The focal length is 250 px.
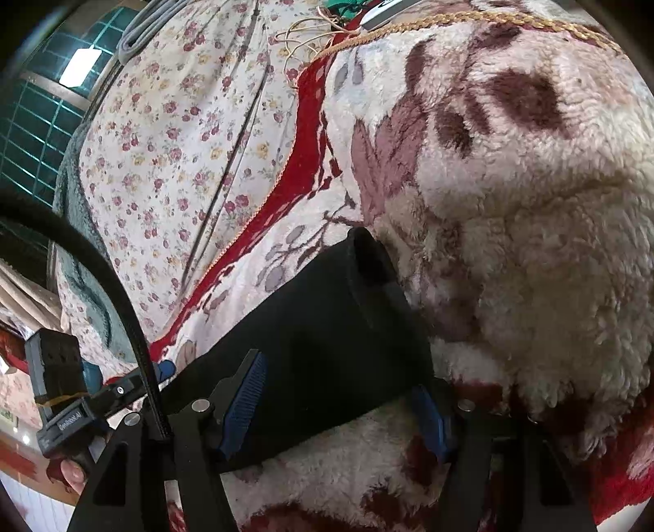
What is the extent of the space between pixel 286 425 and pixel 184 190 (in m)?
0.468

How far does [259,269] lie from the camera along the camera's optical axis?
27.1 centimetres

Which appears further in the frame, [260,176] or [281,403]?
[260,176]

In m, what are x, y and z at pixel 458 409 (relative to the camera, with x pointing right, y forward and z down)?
(0.045, 0.074, 0.042)

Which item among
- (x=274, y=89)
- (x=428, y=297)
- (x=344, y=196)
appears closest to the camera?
(x=428, y=297)

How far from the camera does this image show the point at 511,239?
61 millimetres

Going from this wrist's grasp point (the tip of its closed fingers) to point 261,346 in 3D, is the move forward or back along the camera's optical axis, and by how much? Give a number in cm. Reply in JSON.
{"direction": "forward", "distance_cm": 2.9}

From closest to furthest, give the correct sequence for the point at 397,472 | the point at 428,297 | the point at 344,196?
the point at 397,472 → the point at 428,297 → the point at 344,196

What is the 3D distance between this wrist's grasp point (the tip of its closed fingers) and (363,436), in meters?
0.044

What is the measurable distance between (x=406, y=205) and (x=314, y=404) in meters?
0.118

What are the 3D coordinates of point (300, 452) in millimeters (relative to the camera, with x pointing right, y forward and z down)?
(-17, 128, 97)

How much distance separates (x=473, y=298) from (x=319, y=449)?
4.40 inches

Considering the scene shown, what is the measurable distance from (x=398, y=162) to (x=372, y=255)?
0.053m

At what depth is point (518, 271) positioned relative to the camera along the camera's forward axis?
6.1cm

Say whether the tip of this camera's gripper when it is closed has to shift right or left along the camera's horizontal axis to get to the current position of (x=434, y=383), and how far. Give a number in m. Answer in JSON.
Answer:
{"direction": "right", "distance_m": 0.041}

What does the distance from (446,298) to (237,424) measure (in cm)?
10.1

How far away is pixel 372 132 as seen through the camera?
0.136 metres

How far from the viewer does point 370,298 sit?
0.394 feet

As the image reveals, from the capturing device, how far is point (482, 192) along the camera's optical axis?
0.220 ft

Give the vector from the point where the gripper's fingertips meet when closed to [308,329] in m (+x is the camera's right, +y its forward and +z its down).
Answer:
(-0.013, 0.012, -0.015)

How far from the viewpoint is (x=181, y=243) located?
1.465 feet

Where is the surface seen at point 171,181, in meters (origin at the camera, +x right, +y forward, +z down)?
(-0.328, 0.415, -0.227)

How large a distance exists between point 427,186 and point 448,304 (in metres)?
0.053

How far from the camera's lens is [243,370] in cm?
10.0

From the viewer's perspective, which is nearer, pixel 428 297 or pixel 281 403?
pixel 428 297

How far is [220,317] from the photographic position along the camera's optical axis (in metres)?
0.275

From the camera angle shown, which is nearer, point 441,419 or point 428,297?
point 441,419
